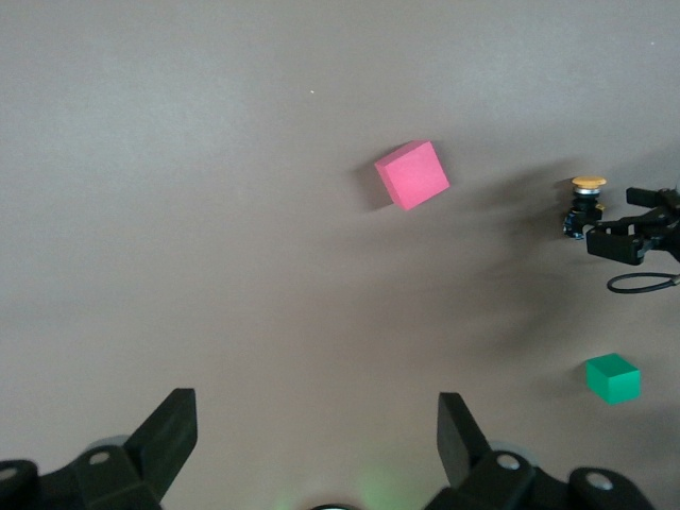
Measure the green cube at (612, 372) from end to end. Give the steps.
Physical size ≈ 6.9 cm
Opposite edges: (608, 355), (619, 402)
Size in pixels = √((619 - 608)² + (402 - 355)²) = 48 px
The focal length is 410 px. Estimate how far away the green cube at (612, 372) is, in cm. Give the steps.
Depth = focal length · physical size / size in pixels = 410 · 6.9 / 48 = 58.9 cm
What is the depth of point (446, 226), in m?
0.56
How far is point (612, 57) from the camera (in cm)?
51.7
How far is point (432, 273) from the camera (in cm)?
57.5
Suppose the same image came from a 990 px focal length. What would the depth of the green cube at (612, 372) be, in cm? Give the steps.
Depth = focal length · physical size / size in pixels = 990 · 6.9 / 48 = 142.3 cm
